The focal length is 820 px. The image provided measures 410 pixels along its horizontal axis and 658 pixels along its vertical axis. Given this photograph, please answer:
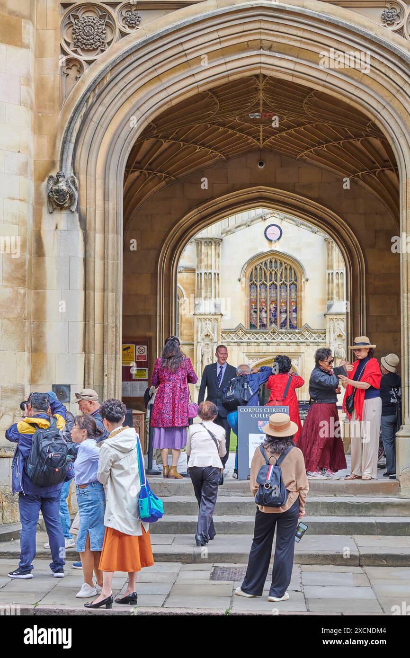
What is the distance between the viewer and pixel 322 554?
7.62 meters

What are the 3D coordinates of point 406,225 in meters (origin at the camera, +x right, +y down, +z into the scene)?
(2.40, -1.23, 9.77)

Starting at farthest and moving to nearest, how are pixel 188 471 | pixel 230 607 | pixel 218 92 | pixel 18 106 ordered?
pixel 218 92 > pixel 18 106 > pixel 188 471 > pixel 230 607

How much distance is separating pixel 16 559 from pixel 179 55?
6.25 metres

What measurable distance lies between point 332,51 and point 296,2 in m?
0.76

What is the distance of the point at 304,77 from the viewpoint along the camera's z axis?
10.4 meters

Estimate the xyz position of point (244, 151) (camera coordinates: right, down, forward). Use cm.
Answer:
(76, -346, 1597)

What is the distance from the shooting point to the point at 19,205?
952 centimetres

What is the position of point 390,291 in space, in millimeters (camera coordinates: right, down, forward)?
(3502, -711, 15500)

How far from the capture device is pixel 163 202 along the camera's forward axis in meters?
16.4

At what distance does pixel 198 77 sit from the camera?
10414 millimetres

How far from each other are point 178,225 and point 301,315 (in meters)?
24.4

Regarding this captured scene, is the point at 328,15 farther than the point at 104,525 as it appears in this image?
Yes

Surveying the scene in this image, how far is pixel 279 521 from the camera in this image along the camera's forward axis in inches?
242

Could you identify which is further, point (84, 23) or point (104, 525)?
point (84, 23)

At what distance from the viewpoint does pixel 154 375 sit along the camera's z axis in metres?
10.0

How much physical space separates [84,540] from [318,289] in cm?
3454

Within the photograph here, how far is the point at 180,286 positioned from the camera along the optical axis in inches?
1603

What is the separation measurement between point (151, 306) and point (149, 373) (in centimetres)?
138

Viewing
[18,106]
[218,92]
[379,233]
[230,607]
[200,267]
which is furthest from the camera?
[200,267]

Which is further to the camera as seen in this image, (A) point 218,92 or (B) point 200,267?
(B) point 200,267

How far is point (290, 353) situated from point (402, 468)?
30.5 meters

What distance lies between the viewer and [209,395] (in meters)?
10.7
